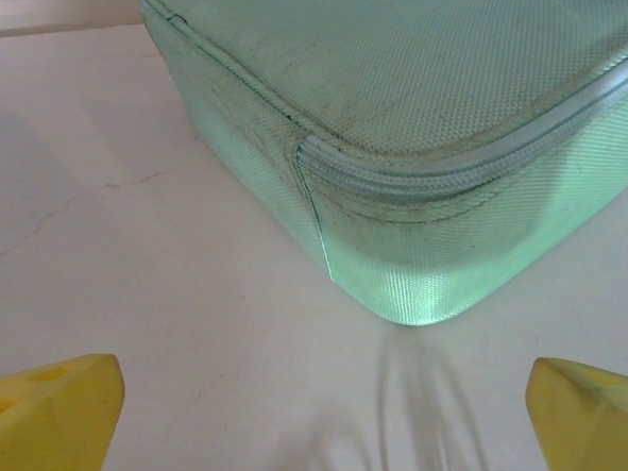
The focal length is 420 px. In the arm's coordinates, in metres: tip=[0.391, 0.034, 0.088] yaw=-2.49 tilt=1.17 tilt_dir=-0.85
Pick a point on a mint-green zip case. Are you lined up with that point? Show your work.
Mint-green zip case: at (428, 132)
Spot straight below the gripper: (359, 450)
Gap right in the image ≈ 0.032 m
Gap up in the image ≈ 0.060 m
Image right, in the arm's axes = (cos(yaw), sin(yaw)) = (cos(-2.49), sin(-2.49)) = (-0.795, -0.606)
Image up, in the arm's axes = (-sin(yaw), cos(yaw)) = (0.606, -0.795)
Move = gap right × image right + gap up × image up = 0.032 × (-0.795, -0.606) + 0.060 × (0.606, -0.795) = (0.011, -0.067) m
Target = tip + move = (0.391, 0.034) + (0.011, -0.067) = (0.402, -0.033) m
Length of the move = √(0.011² + (-0.067)²) = 0.068 m
Lined up (within 0.02 m)? 0.068 ≥ 0.02, so no
